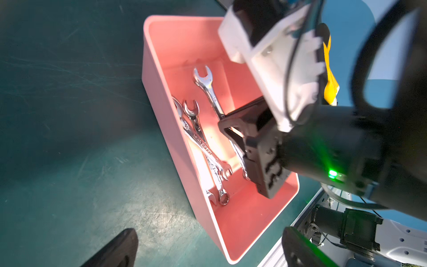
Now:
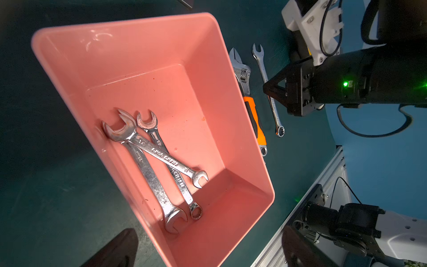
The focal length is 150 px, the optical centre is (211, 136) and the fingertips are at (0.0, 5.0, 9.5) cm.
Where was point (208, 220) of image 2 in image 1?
[234, 206]
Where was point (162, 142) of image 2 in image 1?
[202, 129]
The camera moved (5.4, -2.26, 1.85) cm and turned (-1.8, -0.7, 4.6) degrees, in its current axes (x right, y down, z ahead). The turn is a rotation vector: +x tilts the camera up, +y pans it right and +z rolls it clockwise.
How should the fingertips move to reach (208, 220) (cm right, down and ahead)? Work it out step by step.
Match in image 1: (234, 206)
Lens distortion: small
With the camera's turn undone = (234, 206) rotated by (1.8, 0.7, -4.6) degrees = (241, 198)
Disparity in x = 241 - 208 = 33 px
Pixels from centre = 241 - 211 = 30 px
Depth = (focal length × move right - pixels from centre × move ahead) / disparity = (150 × 5.4 - 30 × 1.85) / 33 = (810 - 55.5) / 33 = 754.5 / 33 = 22.9 cm
Right of the camera ≈ -0.6 cm
Down from the camera ≈ 12.0 cm
Offset = (right, down, depth) - fingertips = (-0.6, 12.0, 22.9) - (0.0, 5.0, 9.5) = (-0.6, 7.0, 13.4) cm
Between the fingers? no
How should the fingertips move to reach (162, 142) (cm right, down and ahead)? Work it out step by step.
Match in image 1: (202, 129)
Lens distortion: small
With the camera's turn undone = (202, 129) rotated by (1.8, 0.7, -4.6) degrees = (203, 125)
Disparity in x = 203 - 162 = 41 px
Pixels from centre = 203 - 211 = -8 px
Depth = (focal length × move right - pixels from centre × move ahead) / disparity = (150 × 5.4 - (-8) × 1.85) / 41 = (810 - (-14.8)) / 41 = 824.8 / 41 = 20.1 cm
Right of the camera = (x - centre x) × depth / focal length = (162 - 211) × 20.1 / 150 = -6.6 cm
Down from the camera = (y - centre y) × depth / focal length = (142 - 136) × 20.1 / 150 = 0.8 cm
Offset = (right, down, depth) - fingertips = (-6.6, 0.8, 20.1) - (0.0, 5.0, 9.5) = (-6.6, -4.2, 10.6) cm
Between the fingers? no
